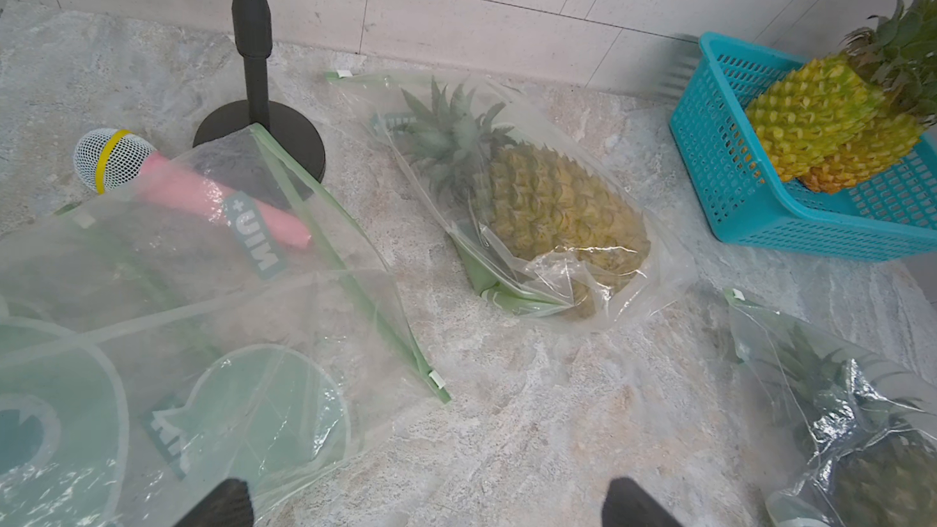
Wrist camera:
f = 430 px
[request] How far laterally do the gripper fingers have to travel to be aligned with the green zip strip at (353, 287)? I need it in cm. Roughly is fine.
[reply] left: 6
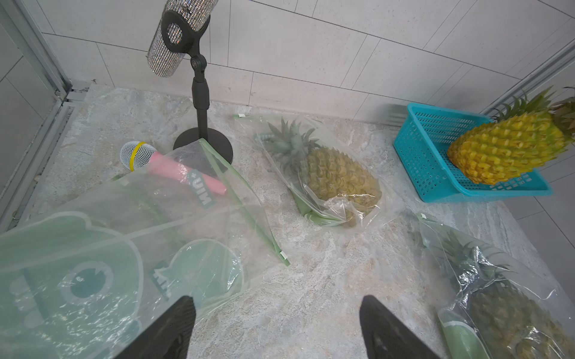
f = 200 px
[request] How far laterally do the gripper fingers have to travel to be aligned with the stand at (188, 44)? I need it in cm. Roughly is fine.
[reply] left: 11
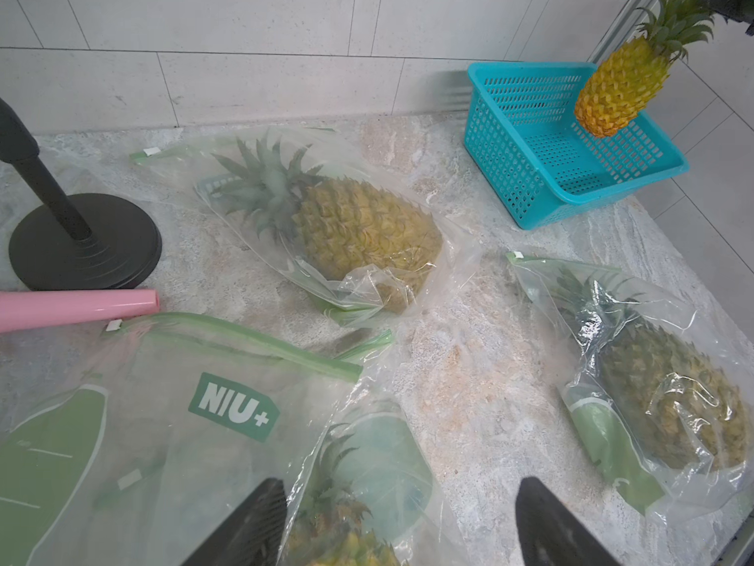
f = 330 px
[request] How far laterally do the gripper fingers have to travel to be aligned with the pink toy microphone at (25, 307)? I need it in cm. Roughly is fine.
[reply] left: 30
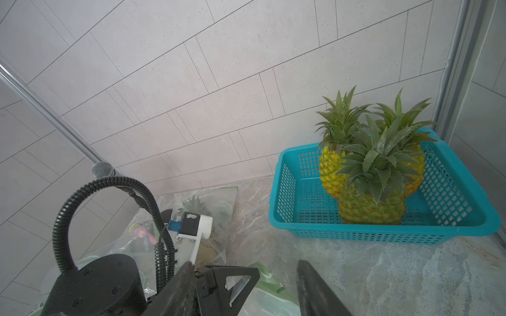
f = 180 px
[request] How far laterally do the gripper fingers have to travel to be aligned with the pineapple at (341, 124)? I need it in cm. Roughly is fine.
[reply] right: 19
